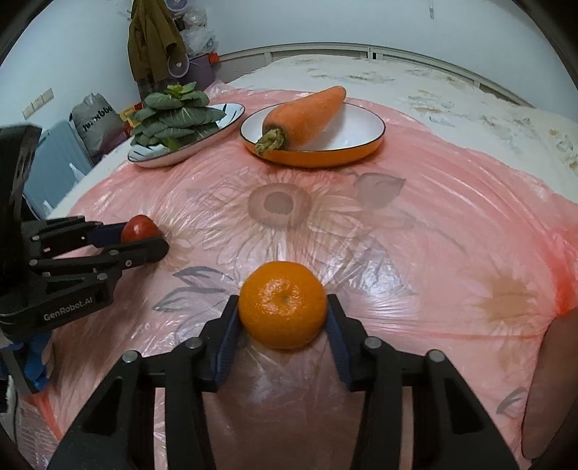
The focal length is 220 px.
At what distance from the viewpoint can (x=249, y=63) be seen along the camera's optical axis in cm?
140.5

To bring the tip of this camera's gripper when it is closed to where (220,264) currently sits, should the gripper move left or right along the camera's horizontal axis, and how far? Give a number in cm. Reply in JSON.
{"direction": "left", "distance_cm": 4.1}

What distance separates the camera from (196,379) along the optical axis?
61mm

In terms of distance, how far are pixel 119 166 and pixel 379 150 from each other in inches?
14.79

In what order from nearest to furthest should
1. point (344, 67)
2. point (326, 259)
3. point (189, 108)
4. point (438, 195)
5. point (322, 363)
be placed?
point (322, 363) < point (326, 259) < point (438, 195) < point (189, 108) < point (344, 67)

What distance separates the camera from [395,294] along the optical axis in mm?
111

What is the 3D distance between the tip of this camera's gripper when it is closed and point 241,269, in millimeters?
34

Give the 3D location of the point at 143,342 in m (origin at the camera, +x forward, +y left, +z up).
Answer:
(0.110, 0.088, -0.063)

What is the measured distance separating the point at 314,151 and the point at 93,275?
188mm

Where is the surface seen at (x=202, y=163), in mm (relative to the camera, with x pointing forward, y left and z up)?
(221, 88, 86)

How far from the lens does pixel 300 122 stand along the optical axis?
0.185 m

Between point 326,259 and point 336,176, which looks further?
point 336,176

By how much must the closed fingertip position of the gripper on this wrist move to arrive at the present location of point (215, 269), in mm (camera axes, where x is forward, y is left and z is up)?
(10, 44, 19)

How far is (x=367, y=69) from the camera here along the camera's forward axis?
0.554 metres

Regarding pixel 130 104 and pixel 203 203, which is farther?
pixel 130 104

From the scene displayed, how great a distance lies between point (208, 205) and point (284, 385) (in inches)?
5.70

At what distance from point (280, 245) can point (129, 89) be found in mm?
1854

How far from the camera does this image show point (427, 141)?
0.672 ft

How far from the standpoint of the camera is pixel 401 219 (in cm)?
14.3

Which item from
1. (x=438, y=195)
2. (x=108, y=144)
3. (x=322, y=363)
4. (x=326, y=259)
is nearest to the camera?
(x=322, y=363)

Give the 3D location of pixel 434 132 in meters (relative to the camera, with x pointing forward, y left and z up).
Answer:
(0.223, -0.207, 0.150)

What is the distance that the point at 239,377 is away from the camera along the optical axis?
97 millimetres

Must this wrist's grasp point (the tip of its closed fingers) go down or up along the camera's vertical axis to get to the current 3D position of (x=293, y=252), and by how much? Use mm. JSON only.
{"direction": "up", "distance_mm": 31}

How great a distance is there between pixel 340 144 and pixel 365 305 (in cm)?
16.2

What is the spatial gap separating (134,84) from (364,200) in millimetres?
1887

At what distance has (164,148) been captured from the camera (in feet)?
0.849
